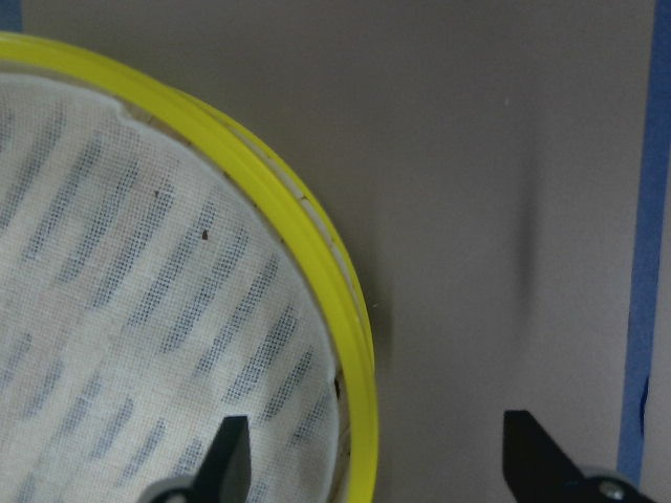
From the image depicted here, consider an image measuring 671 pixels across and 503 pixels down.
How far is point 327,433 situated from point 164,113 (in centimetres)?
11.4

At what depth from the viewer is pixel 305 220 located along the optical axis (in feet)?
0.444

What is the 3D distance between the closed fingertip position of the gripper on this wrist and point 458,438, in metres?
0.049

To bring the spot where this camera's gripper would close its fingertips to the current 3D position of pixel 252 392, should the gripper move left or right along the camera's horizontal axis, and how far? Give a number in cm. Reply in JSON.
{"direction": "left", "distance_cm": 4.1}

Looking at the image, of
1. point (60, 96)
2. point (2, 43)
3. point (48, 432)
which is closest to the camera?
point (2, 43)

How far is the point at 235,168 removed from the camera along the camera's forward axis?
0.442 feet

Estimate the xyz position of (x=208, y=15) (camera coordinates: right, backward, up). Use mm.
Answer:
(-46, -168, 81)

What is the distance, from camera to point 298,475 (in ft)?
0.553

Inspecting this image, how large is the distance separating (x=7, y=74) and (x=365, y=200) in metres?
0.120

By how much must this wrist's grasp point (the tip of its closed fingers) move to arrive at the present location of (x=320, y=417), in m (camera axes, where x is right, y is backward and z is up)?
(-0.018, -0.005, 0.002)

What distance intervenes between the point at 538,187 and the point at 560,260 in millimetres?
28

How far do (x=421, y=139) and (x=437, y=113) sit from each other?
0.41 inches

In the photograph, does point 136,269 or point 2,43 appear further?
point 136,269

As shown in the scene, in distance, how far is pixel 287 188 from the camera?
0.462 ft

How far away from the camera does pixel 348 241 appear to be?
0.588ft

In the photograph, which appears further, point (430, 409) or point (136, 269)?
point (430, 409)

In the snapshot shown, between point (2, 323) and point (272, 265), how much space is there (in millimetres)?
96

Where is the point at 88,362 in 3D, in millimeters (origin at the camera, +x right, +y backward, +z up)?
(-88, -167, -39)

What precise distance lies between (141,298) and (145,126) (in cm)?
5.7

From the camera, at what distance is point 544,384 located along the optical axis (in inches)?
7.29

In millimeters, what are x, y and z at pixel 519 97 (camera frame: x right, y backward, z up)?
(62, -169, 52)

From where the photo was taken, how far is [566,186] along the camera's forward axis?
17.3 cm

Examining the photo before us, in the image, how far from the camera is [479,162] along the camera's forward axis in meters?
0.173

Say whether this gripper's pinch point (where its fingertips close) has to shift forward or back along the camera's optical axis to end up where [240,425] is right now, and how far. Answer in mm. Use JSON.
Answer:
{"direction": "back", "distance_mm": 19}

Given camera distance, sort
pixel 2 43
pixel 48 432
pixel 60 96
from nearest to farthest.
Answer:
pixel 2 43 → pixel 60 96 → pixel 48 432

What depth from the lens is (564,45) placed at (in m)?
0.165

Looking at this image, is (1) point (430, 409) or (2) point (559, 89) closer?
(2) point (559, 89)
